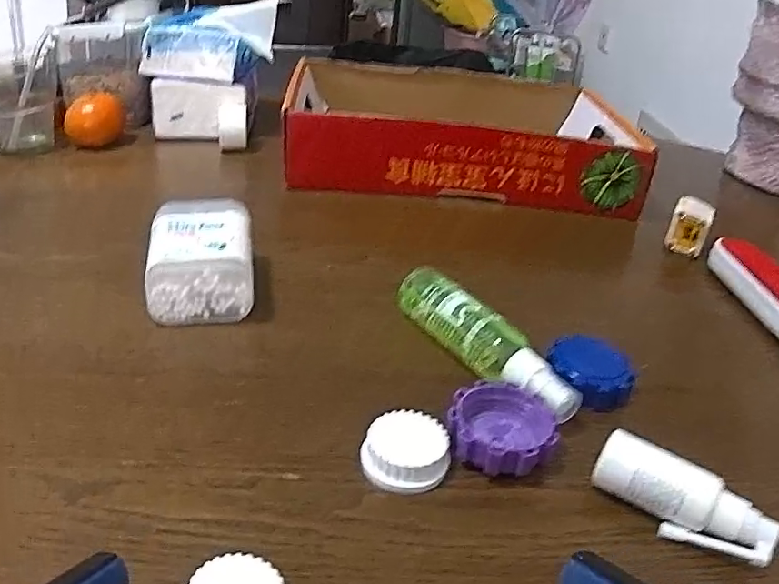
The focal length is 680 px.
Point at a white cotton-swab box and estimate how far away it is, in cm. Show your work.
Position in the image: (201, 259)
Edges: (145, 264), (253, 259)
Apparent span = √((253 - 145)² + (264 - 259)²) = 108 px
True span ≈ 6.4 cm
Distance from the camera = focal length × true span / apparent span = 680 × 6.4 / 108 = 40.3 cm
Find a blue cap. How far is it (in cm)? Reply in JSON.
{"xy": [592, 370], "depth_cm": 36.1}
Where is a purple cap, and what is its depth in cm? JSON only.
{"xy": [503, 427], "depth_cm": 33.4}
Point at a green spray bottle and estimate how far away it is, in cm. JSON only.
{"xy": [464, 323], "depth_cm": 37.1}
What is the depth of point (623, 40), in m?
1.715
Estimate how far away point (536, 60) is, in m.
1.939
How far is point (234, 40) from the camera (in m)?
0.599
